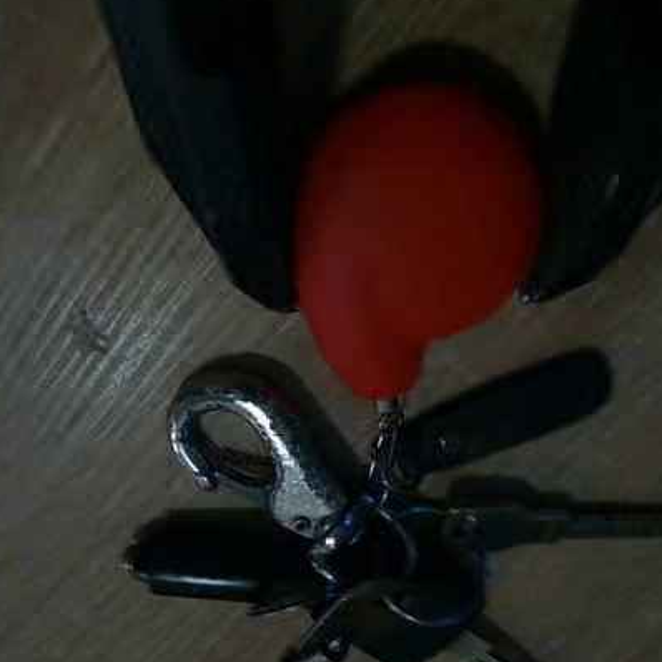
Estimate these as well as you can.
- What would you say the width of the red fob is?
A) 4.3 cm
B) 7.9 cm
- A)
- Checking: how far is the red fob from my camera right now?
A) 9.1 cm
B) 5.4 cm
C) 3.2 cm
D) 15.4 cm
- A)
